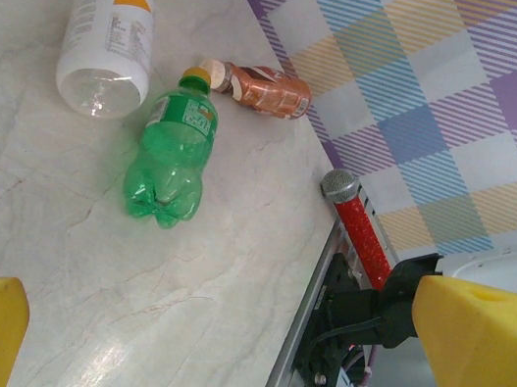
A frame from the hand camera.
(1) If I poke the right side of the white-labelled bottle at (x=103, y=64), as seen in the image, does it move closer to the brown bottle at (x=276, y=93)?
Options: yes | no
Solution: no
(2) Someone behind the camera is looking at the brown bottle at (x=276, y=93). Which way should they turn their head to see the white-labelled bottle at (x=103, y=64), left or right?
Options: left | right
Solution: left
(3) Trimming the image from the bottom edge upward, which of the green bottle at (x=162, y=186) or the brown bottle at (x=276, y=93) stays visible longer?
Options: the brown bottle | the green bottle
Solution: the brown bottle
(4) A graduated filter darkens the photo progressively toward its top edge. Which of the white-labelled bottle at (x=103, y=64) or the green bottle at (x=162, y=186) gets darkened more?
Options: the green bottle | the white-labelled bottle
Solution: the white-labelled bottle
